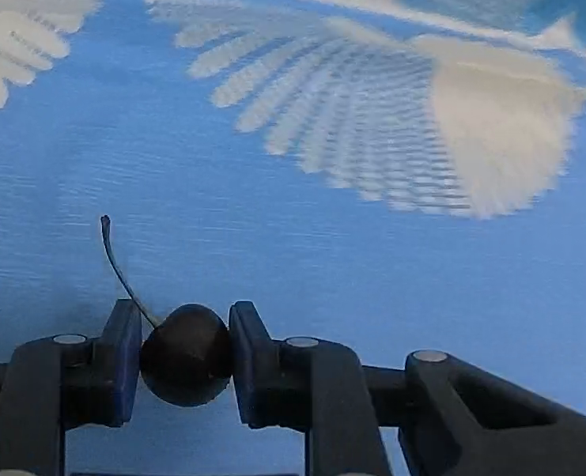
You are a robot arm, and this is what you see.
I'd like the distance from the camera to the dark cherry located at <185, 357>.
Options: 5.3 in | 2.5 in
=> 5.3 in
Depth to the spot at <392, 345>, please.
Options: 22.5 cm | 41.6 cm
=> 22.5 cm
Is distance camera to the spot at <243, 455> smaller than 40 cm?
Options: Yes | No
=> Yes
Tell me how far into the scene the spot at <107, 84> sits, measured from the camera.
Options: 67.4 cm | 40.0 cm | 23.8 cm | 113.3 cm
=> 23.8 cm
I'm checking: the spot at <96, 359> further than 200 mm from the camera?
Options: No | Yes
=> No
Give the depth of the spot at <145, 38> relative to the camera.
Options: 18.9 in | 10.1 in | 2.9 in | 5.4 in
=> 10.1 in
